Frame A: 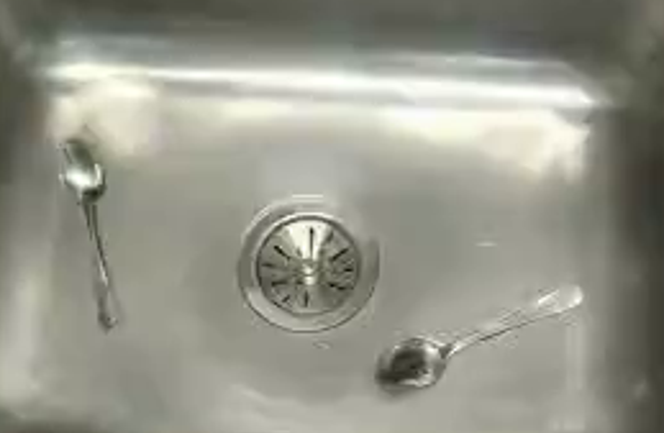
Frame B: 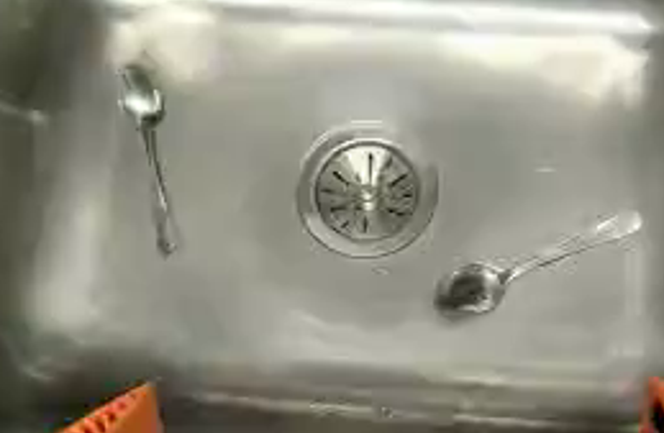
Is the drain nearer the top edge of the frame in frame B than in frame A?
yes
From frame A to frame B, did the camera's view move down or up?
down
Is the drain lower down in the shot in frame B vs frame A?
no
